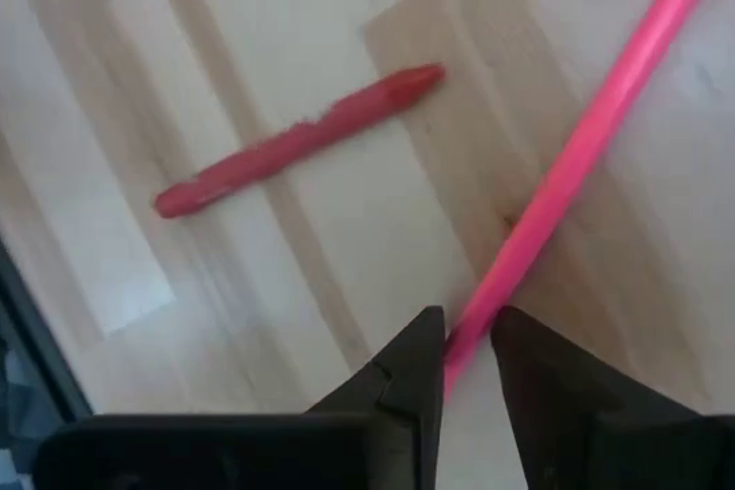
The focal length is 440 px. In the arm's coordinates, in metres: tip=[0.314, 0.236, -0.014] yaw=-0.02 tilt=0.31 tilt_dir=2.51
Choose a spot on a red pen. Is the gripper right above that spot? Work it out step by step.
Red pen: at (395, 93)
Where the gripper would land: (474, 322)
Error right in the image ≈ -0.019 m
Error up in the image ≈ 0.054 m
Image right, in the arm's axes = (cos(yaw), sin(yaw)) = (cos(-0.02), sin(-0.02)) = (1.000, -0.020)
Image up, in the arm's axes = (-sin(yaw), cos(yaw)) = (0.020, 1.000)
Move = error right × image right + error up × image up = -0.019 × (1.000, -0.020) + 0.054 × (0.020, 1.000) = (-0.018, 0.054) m
Goal = tip + move = (0.314, 0.236) + (-0.018, 0.054) = (0.296, 0.290) m
Length of the move = √((-0.018)² + 0.054²) = 0.057 m
Lined up (within 0.02 m)? 0.057 ≥ 0.02, so no
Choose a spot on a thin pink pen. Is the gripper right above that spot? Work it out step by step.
Thin pink pen: at (603, 104)
Where the gripper would land: (474, 322)
Error right in the image ≈ 0.026 m
Error up in the image ≈ 0.051 m
Image right, in the arm's axes = (cos(yaw), sin(yaw)) = (cos(-0.02), sin(-0.02)) = (1.000, -0.020)
Image up, in the arm's axes = (-sin(yaw), cos(yaw)) = (0.020, 1.000)
Move = error right × image right + error up × image up = 0.026 × (1.000, -0.020) + 0.051 × (0.020, 1.000) = (0.027, 0.050) m
Goal = tip + move = (0.314, 0.236) + (0.027, 0.050) = (0.341, 0.286) m
Length of the move = √(0.027² + 0.050²) = 0.057 m
Lined up (within 0.02 m)? 0.057 ≥ 0.02, so no
